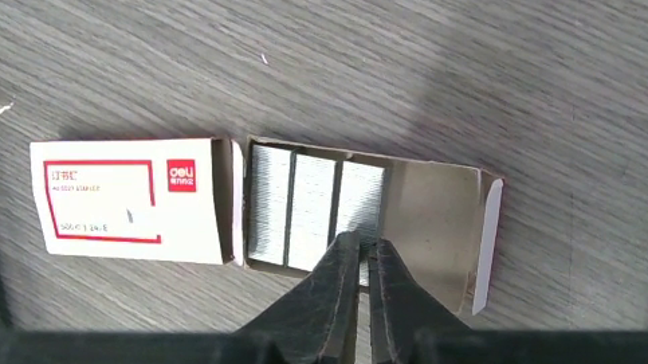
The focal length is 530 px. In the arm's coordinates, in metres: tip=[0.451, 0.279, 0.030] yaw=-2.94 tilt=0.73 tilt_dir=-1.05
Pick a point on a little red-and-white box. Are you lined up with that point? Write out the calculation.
Little red-and-white box: pixel (133, 199)
Where the gripper would land if it went straight down: (362, 247)
Gap right in the image ≈ -0.074 m
Gap up in the image ≈ 0.010 m
Image right, in the arm's axes = (cos(yaw), sin(yaw)) = (cos(-2.94), sin(-2.94)) = (-0.980, -0.200)
Image up, in the arm's axes = (-sin(yaw), cos(yaw)) = (0.200, -0.980)
Move = gap right × image right + gap up × image up = -0.074 × (-0.980, -0.200) + 0.010 × (0.200, -0.980) = (0.075, 0.005) m
Target = tip + move = (0.451, 0.279) + (0.075, 0.005) = (0.526, 0.284) m
Length of the move = √(0.075² + 0.005²) = 0.075 m
Lined up (within 0.02 m)? 0.075 ≥ 0.02, so no
